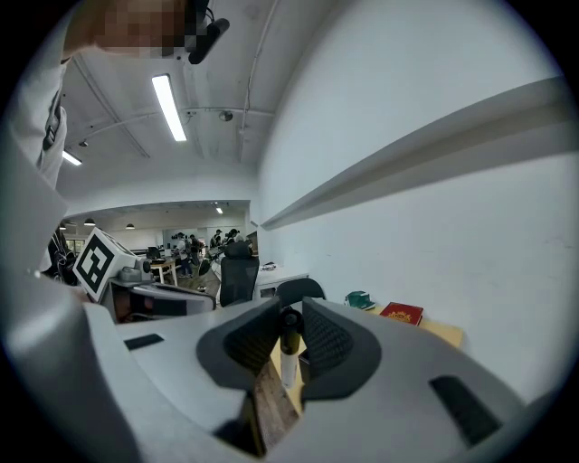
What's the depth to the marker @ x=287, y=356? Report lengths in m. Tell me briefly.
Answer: The marker @ x=287, y=356 appears at a camera distance of 0.10m.
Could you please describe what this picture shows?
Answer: A wide-angle view from a gripper shows its dark fingers in front of a desk by a white wall, with office chairs, a cube bearing a black-and-white pattern and a busy workspace in the background.
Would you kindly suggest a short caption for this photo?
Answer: Gripper view of an office workspace
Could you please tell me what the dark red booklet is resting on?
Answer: A light wooden surface
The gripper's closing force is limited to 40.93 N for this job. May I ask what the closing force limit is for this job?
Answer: 40.93 N
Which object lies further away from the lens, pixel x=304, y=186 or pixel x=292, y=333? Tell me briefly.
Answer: When pixel x=304, y=186 and pixel x=292, y=333 are compared by camera distance, the farther is pixel x=304, y=186.
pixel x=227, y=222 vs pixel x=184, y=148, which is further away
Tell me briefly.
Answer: Of pixel x=227, y=222 and pixel x=184, y=148, the camera is farther from pixel x=227, y=222.
